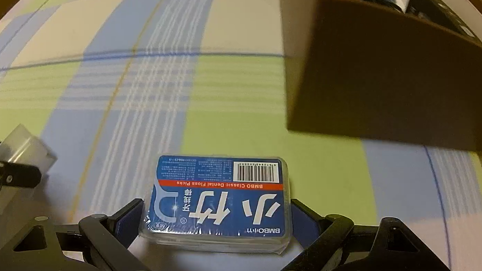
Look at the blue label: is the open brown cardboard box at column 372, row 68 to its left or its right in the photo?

right

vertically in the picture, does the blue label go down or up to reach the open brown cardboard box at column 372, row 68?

up

